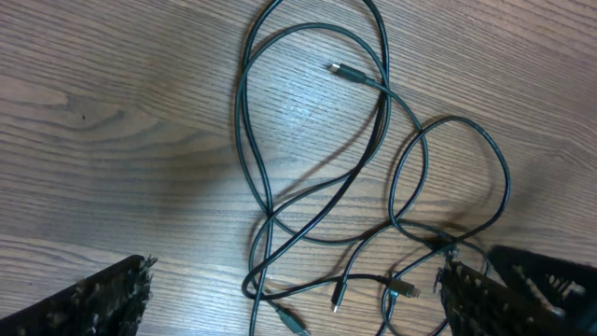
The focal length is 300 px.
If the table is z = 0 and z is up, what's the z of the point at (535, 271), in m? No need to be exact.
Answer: 0.10 metres.
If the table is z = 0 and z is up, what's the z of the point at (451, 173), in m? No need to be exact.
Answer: 0.00 metres.
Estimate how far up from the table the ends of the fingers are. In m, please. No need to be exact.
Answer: 0.18 metres.
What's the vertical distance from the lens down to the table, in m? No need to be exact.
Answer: 0.27 metres.
